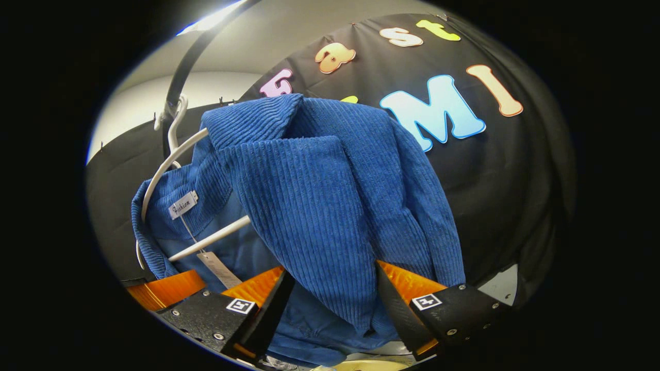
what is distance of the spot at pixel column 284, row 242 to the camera 4 in
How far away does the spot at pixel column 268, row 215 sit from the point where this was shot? 4 in
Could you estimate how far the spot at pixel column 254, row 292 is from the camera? 3 in
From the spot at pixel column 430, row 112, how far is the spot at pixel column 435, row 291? 28 in
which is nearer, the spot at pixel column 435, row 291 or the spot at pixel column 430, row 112 the spot at pixel column 435, row 291
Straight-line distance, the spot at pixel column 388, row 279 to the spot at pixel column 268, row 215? 4 in
